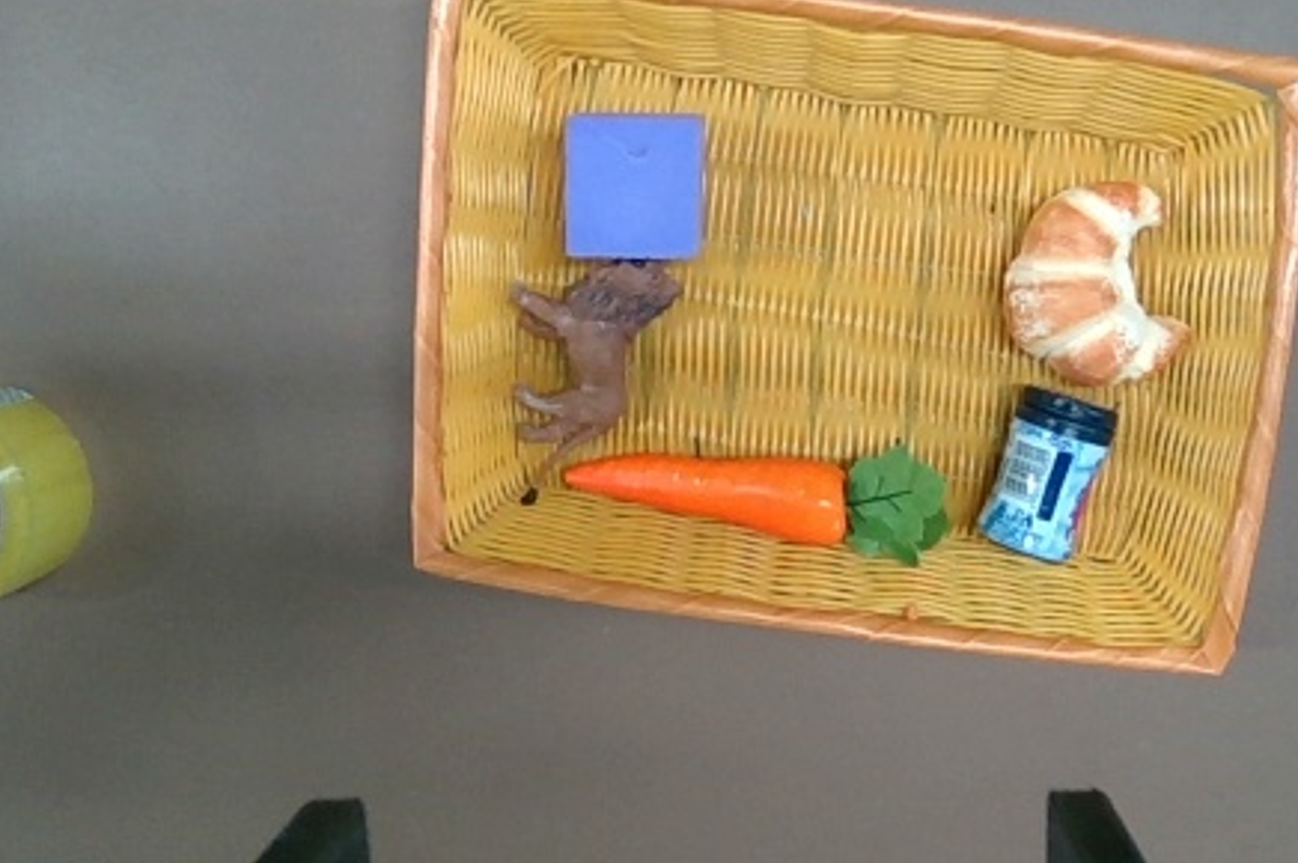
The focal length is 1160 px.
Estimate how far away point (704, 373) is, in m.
0.59
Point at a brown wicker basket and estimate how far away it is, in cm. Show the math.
Position in the image: (891, 141)
Edge pixels: (421, 263), (1283, 371)
Apparent span = √((1283 − 421)² + (371 − 263)²) = 869 px
Physical span ≈ 39.6 cm
Depth = focal length × physical span ÷ apparent span = 1160 × 39.6 ÷ 869 = 52.9 cm
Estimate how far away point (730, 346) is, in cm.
58.5
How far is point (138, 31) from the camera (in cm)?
56.9
